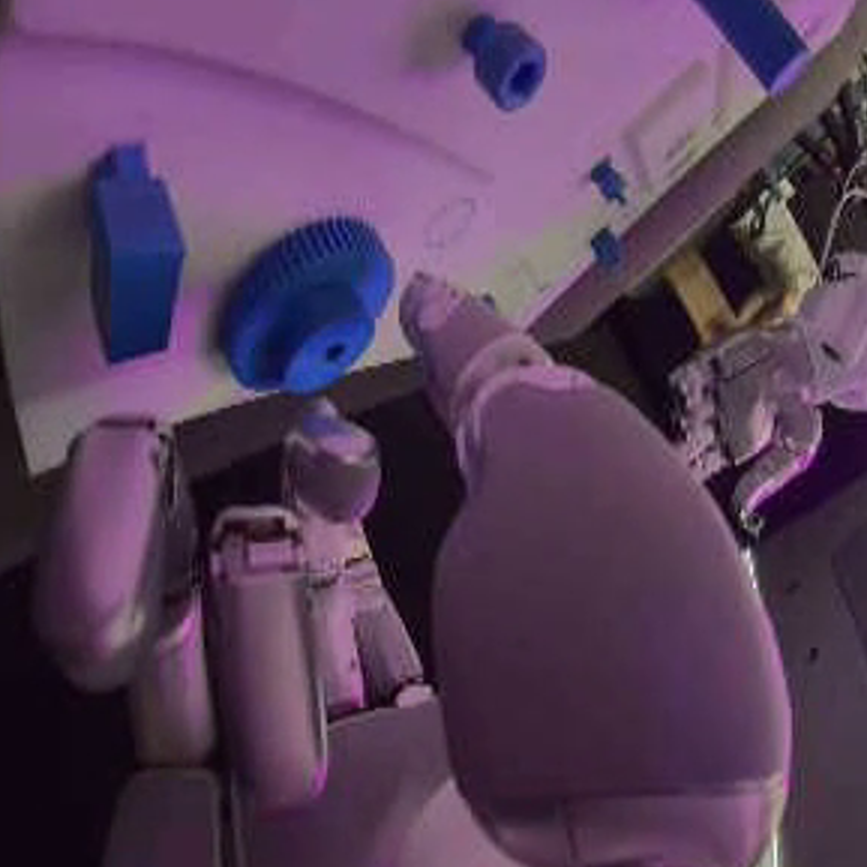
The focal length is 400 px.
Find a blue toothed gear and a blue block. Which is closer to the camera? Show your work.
Blue toothed gear: at (310, 304), depth ≈ 11.1 cm
Blue block: at (139, 250), depth ≈ 5.0 cm
Compare the depths: 5.0 < 11.1
Closer: blue block
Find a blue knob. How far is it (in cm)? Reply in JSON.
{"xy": [508, 64], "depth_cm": 6.2}
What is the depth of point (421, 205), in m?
0.130
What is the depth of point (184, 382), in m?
0.124
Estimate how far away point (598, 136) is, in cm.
15.3
